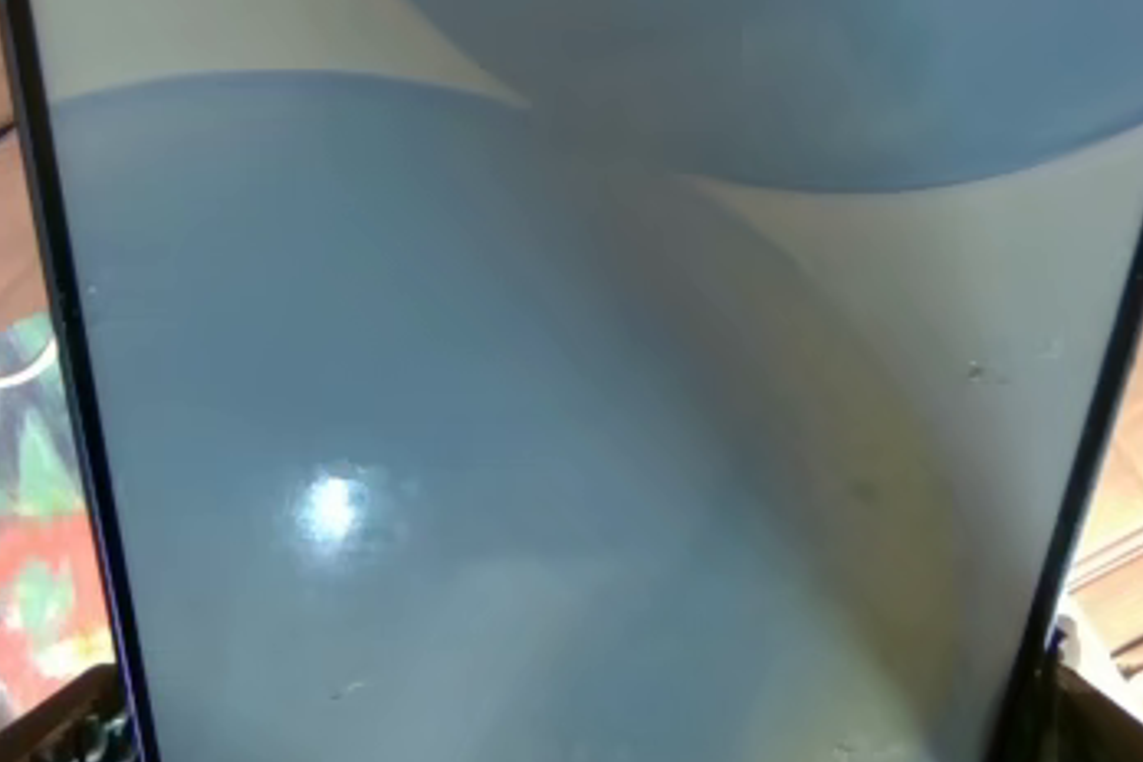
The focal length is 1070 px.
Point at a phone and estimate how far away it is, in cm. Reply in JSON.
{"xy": [609, 129], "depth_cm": 6.9}
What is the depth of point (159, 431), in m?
0.078
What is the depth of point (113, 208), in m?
0.071
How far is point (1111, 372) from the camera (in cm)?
7.5
